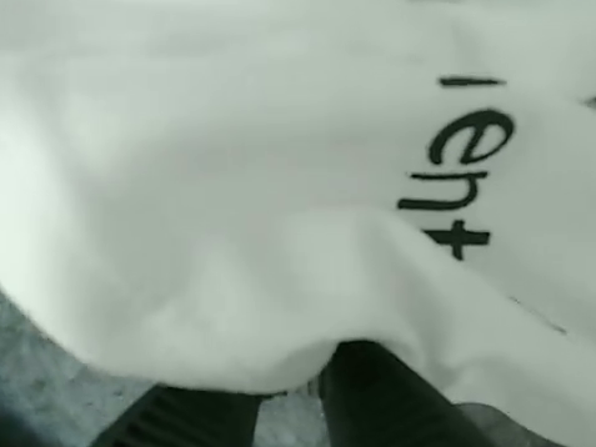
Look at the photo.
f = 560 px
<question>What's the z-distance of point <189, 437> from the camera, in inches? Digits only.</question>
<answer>4.4</answer>
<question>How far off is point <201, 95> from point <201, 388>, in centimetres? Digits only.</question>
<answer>6.5</answer>
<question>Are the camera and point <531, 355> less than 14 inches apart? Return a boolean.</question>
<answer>True</answer>
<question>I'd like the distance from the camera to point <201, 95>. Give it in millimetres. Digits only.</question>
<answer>119</answer>
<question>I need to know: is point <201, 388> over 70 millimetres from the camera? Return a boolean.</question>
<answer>True</answer>
